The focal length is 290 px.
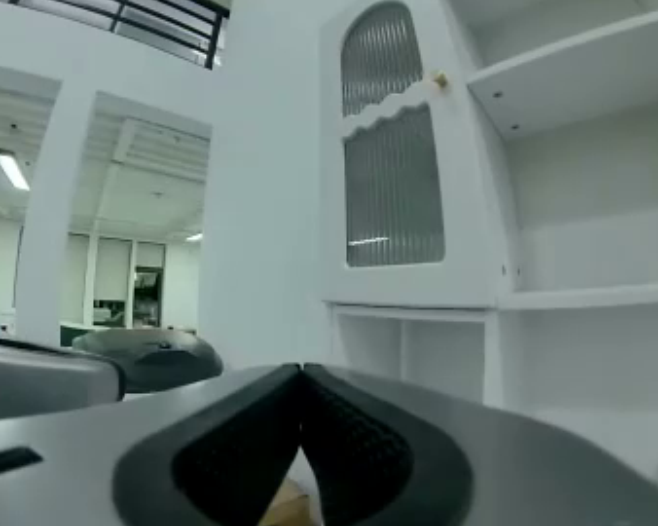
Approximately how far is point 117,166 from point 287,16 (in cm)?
222.2

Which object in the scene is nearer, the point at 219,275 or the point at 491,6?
the point at 491,6

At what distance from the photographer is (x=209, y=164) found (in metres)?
1.77

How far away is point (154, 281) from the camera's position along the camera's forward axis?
203.07 inches

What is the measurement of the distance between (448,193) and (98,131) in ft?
8.45

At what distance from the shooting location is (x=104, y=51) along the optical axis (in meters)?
1.21

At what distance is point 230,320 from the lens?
1350 mm

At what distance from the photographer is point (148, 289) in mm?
5115

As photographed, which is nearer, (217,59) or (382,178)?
(382,178)

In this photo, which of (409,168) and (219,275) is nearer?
(409,168)

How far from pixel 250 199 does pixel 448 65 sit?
3.477 ft

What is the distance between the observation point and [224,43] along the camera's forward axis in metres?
1.92

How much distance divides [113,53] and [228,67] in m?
0.78

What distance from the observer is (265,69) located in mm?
1277

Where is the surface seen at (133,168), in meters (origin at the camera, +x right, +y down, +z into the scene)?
(-1.904, -0.884, 2.420)

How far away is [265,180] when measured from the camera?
1179mm

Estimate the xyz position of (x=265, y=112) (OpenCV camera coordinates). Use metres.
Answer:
(-0.289, -0.695, 1.229)

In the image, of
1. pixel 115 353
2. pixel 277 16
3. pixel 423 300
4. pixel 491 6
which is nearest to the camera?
pixel 423 300

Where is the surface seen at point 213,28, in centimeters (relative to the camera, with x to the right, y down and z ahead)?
(-96.7, -196.9, 191.3)

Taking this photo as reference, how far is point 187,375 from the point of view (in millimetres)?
863

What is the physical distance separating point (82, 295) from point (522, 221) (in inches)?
251.10

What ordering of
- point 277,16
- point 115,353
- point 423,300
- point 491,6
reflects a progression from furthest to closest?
1. point 277,16
2. point 115,353
3. point 491,6
4. point 423,300

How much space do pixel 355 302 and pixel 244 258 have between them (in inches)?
35.32
